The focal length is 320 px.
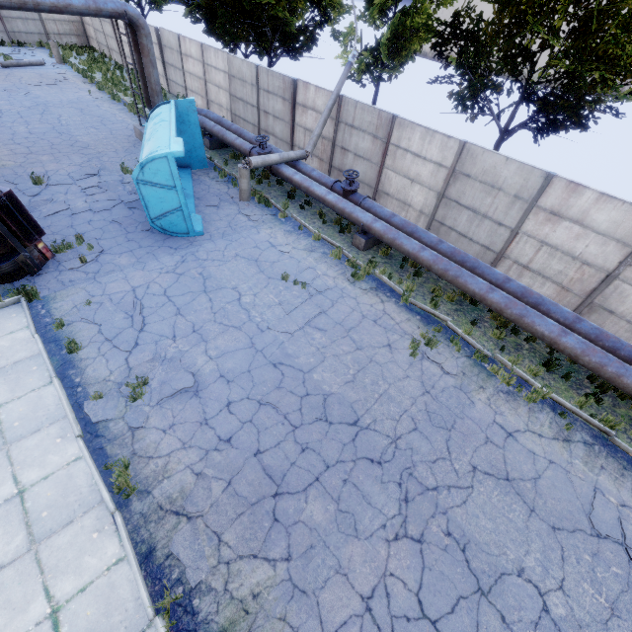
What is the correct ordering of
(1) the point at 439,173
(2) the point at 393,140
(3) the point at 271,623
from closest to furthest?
1. (3) the point at 271,623
2. (1) the point at 439,173
3. (2) the point at 393,140

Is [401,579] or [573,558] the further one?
[573,558]

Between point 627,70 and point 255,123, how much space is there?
1592 centimetres

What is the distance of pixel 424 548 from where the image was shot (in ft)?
18.1

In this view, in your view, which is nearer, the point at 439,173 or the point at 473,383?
the point at 473,383

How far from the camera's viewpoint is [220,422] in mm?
6656

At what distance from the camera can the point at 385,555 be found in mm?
5391

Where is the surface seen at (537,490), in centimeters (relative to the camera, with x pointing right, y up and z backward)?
(455, -357, -648)

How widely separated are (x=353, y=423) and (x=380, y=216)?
309 inches

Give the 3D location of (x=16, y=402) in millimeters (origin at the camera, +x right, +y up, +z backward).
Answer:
(-6083, -1754, -6414)

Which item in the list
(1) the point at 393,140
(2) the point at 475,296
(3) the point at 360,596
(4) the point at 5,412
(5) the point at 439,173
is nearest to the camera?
(3) the point at 360,596

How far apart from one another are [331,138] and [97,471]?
14.8m

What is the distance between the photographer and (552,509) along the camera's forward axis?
6262mm

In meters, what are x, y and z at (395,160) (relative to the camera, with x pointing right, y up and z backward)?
(3.17, 6.20, -12.60)

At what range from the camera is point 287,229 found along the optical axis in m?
12.3

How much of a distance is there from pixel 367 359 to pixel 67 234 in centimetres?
1051

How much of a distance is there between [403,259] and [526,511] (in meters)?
8.09

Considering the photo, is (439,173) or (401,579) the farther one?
(439,173)

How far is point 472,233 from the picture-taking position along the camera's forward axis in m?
11.6

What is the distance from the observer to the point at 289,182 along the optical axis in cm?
1328

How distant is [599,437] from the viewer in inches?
297

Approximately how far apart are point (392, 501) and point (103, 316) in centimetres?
809

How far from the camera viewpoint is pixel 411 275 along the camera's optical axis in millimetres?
11234
